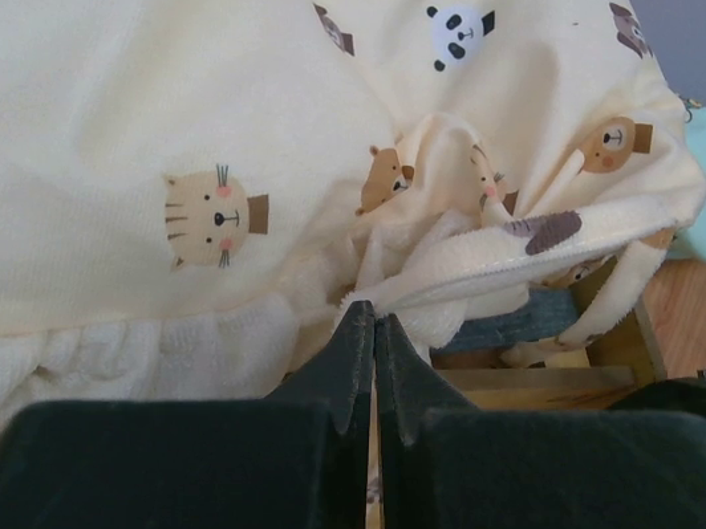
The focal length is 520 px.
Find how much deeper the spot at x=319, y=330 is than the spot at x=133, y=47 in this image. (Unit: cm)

approx. 4.1cm

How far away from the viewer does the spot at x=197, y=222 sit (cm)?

approx. 15.2cm

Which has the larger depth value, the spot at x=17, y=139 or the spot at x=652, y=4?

the spot at x=652, y=4

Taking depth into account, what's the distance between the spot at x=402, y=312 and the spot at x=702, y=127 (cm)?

approx. 47.9cm

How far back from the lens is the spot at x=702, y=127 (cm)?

approx. 47.0cm

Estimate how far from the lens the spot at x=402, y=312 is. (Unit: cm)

approx. 14.2cm

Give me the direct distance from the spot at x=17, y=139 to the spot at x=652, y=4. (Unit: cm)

approx. 63.7cm

